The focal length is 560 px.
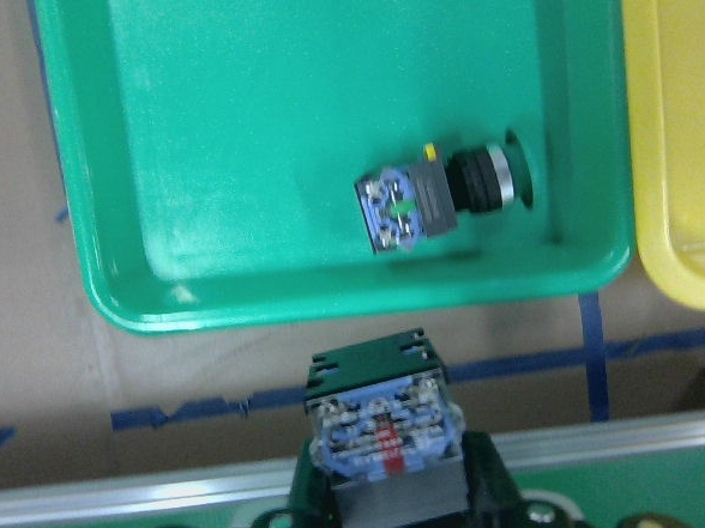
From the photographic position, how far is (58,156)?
0.275m

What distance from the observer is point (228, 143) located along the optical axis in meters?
0.286

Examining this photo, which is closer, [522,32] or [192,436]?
[522,32]

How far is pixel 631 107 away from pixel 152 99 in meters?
0.227

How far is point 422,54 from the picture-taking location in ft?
0.915

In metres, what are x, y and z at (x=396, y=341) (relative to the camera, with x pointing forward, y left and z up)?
(0.180, -0.014, -0.025)

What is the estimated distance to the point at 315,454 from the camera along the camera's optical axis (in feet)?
0.483

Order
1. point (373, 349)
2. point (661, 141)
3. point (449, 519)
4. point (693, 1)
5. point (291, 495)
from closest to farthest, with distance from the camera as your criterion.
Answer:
point (449, 519) → point (291, 495) → point (373, 349) → point (661, 141) → point (693, 1)

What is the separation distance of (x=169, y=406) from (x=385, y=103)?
19.5 cm

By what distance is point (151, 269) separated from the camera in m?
0.295

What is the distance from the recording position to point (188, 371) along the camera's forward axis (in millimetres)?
294

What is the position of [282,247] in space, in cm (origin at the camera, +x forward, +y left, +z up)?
(29.3, 3.7, 0.9)

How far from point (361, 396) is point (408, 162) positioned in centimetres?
15.7

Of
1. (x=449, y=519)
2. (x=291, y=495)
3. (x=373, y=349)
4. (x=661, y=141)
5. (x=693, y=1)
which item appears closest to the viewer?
(x=449, y=519)

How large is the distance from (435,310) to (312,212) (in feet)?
0.271

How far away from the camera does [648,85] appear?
0.784 feet

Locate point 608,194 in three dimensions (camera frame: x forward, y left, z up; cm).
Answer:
(25.5, -11.7, 3.2)

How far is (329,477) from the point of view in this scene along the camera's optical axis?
14.4cm

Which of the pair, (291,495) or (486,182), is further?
(486,182)

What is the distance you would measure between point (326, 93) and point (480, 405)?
18.2 centimetres

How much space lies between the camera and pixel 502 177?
0.867 feet

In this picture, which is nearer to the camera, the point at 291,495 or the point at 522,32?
the point at 291,495

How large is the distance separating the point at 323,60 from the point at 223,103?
0.180 ft
